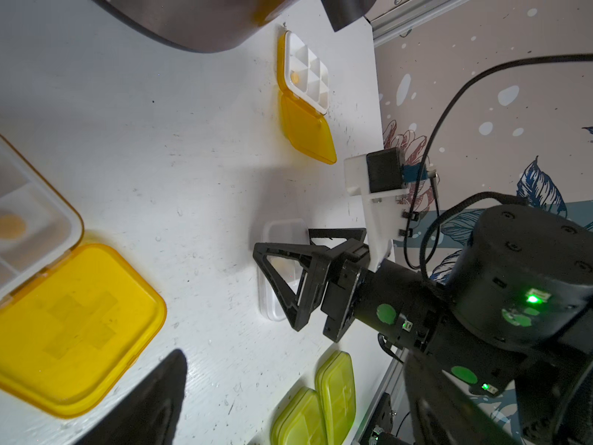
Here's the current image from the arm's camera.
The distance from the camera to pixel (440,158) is 570 millimetres.
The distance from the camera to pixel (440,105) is 557 millimetres.
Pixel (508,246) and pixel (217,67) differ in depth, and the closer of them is pixel (508,246).
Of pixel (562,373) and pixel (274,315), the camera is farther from pixel (274,315).
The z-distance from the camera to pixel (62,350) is 137 millimetres.
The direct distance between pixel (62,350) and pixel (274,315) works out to 176 millimetres.
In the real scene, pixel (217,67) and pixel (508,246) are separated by 254 millimetres, point to point.
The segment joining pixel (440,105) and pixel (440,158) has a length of 110 millimetres.
